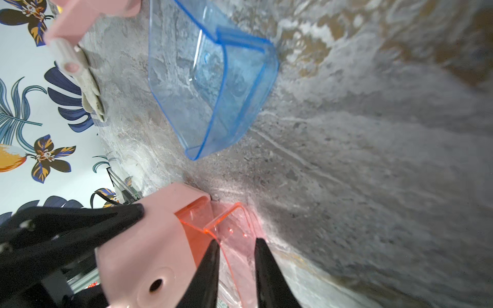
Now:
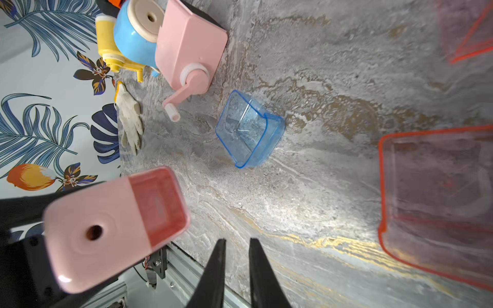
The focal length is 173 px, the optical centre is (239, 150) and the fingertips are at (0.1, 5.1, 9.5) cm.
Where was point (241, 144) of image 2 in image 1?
[205, 105]
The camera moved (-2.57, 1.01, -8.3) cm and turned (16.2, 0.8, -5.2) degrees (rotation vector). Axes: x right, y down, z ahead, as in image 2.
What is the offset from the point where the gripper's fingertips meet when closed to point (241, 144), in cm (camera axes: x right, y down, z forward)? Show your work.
Match in image 1: (205, 105)
Lens distortion: small
With the camera's turn undone = (205, 105) rotated by (-16.2, -0.8, 5.2) degrees = (206, 152)
Parallax in x = 206 - 241 = -35 px
Pixels from centre = 206 - 239 = -33 px
Depth = (focal length * move right - pixels from centre * move ahead) / parallax = (173 * (-2.57) - (-33) * (-8.3)) / (-35) = (-444.61 - 273.9) / (-35) = -718.51 / (-35) = 20.5 cm
Right of the camera = (x - centre x) * depth / focal length = (241 - 239) * 20.5 / 173 = 0.2 cm
Down from the camera = (y - centre y) * depth / focal length = (144 - 150) * 20.5 / 173 = -0.7 cm
From the fingertips = (right, down, depth) - fingertips = (0.2, -0.7, 20.5) - (0.1, 5.1, 9.5) = (0.1, -5.8, 11.0) cm
Would the fingertips close on that exact spot? no
